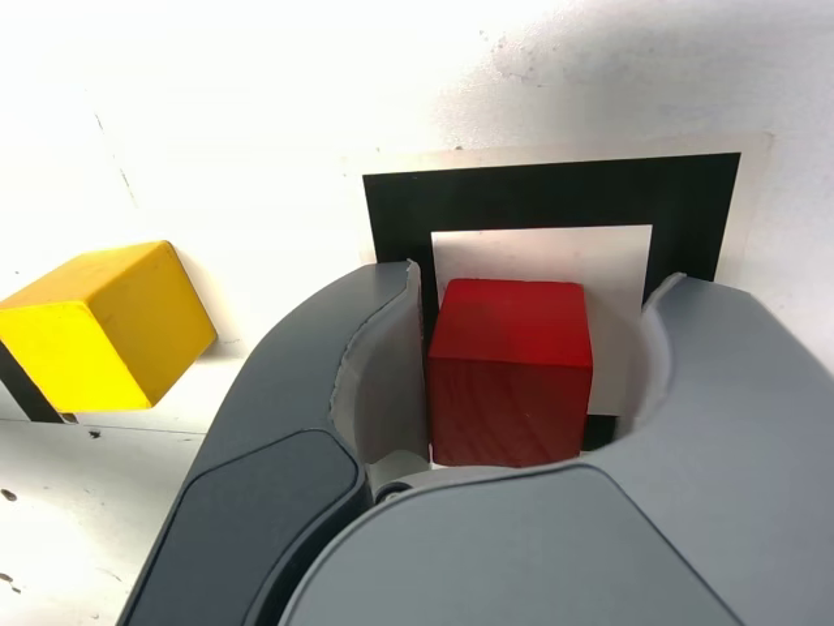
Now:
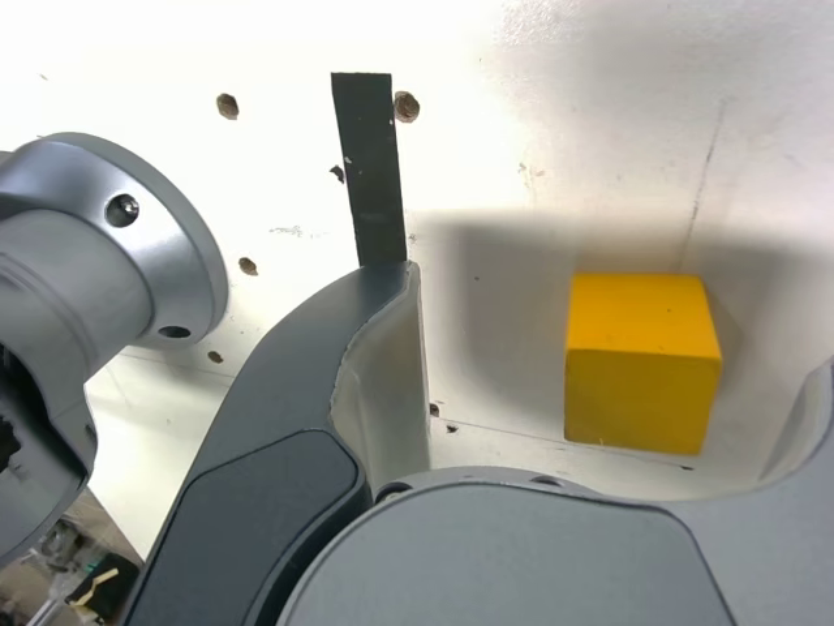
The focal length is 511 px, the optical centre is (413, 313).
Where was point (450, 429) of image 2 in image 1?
[93, 434]
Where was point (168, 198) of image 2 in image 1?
out of view
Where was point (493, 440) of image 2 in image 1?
[133, 439]
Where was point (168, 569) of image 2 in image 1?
on the gripper
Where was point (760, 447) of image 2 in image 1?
hidden
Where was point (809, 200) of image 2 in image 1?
[191, 152]
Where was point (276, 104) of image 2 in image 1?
out of view
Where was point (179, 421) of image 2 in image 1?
out of view
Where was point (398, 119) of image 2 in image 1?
out of view
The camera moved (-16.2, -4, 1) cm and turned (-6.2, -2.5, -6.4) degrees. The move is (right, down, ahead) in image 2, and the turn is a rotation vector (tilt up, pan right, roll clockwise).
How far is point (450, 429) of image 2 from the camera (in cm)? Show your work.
In image 1: (93, 434)
Lens distortion: small
With the camera's turn undone = (93, 434) rotated by (6.2, 2.5, 6.4) degrees = (120, 341)
Parallax in x = 120 - 450 = -330 px
Pixels from centre = 120 - 413 = -293 px
Depth = (focal length * move right - pixels from centre * move ahead) / parallax = (511 * (-16.2) - (-293) * 1) / (-330) = (-8278.2 - (-293)) / (-330) = -7985.2 / (-330) = 24.2 cm
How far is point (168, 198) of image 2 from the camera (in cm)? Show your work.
In image 1: out of view, so can't triangulate
Depth by eye ~ 19.7 cm
